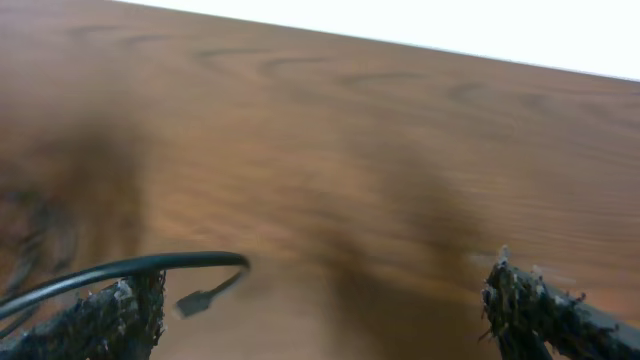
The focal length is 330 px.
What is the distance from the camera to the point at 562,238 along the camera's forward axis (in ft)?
0.953

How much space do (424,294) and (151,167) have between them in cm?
28.2

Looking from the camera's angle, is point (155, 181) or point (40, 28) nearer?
point (155, 181)

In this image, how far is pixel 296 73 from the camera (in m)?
0.418

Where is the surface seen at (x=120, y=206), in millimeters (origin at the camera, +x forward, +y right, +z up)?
(300, -183, -26)

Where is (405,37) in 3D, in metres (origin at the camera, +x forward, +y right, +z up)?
(0.454, 0.124, 0.198)

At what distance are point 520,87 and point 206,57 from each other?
0.411 meters

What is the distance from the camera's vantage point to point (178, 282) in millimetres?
261

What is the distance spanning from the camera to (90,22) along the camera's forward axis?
1.562 feet

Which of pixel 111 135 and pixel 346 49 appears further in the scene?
pixel 346 49

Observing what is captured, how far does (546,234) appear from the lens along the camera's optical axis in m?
0.293

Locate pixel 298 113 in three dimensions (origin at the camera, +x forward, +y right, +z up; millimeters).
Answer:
(375, -21, 75)

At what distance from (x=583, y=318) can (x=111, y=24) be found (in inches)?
23.63

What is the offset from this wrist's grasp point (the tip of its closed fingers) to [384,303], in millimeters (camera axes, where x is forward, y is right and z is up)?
(160, 53, -64)

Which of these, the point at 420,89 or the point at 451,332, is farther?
the point at 420,89

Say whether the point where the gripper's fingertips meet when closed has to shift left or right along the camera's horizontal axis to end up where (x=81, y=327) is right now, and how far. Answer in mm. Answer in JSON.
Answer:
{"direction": "left", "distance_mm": 47}

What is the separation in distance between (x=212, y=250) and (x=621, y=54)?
1.752ft

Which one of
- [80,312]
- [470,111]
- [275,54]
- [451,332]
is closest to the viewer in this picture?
[80,312]

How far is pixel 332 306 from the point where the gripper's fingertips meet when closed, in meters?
0.172

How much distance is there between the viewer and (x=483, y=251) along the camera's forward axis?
0.925 ft

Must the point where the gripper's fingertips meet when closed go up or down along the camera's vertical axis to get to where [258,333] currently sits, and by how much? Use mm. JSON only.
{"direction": "down", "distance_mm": 81}

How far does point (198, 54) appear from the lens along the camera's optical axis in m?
0.437

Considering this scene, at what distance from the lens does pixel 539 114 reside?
0.384 metres

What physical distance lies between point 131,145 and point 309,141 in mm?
189

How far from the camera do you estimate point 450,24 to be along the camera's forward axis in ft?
1.393

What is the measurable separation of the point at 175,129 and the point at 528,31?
0.448 m

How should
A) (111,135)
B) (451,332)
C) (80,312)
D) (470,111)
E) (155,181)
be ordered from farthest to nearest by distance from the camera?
(470,111)
(111,135)
(155,181)
(451,332)
(80,312)
